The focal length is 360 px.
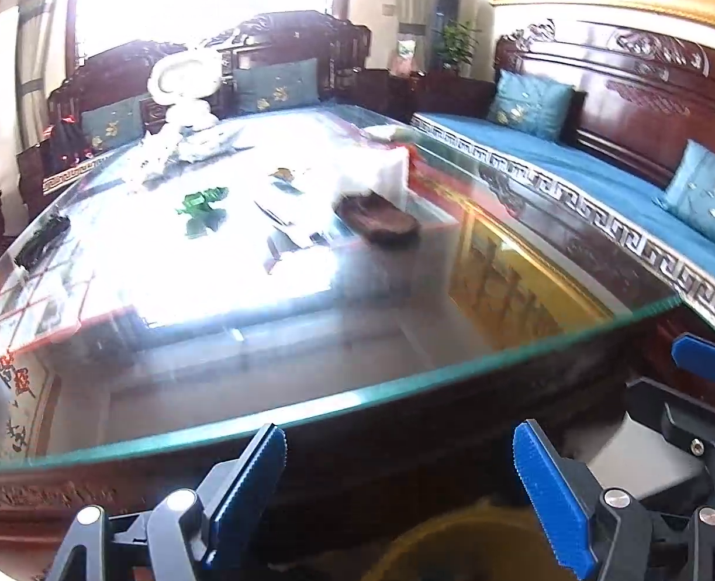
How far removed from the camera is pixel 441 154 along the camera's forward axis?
2.156 ft

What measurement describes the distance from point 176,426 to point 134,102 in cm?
232.2

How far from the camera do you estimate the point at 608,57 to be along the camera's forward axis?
40.60 inches

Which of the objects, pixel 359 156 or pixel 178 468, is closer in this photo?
pixel 178 468

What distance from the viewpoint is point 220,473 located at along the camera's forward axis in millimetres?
82

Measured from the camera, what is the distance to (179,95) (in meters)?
0.970

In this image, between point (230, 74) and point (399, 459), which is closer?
point (399, 459)

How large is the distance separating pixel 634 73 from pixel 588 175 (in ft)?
2.066

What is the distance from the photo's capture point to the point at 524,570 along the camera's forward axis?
348 mm

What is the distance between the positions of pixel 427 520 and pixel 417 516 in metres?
0.023

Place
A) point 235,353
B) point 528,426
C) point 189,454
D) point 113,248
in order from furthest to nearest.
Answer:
point 113,248
point 235,353
point 189,454
point 528,426

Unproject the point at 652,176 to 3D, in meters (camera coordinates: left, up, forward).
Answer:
(-1.111, 0.493, 0.994)

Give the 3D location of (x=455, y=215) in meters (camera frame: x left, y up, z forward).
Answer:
(-0.114, 0.090, 0.408)

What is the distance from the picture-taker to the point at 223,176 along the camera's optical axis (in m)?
0.557

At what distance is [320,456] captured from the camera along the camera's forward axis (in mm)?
241

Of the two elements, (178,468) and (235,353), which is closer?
(178,468)

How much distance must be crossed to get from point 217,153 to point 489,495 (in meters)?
0.787

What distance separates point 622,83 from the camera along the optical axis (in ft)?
3.310

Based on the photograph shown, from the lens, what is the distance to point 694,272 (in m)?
0.507

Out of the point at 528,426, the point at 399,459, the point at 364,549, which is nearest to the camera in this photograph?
the point at 528,426

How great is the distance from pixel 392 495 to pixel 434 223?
0.287 meters

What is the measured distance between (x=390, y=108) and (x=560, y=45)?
967 mm

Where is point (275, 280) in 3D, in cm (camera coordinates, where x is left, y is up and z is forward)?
(6.9, 0.9, 29.9)
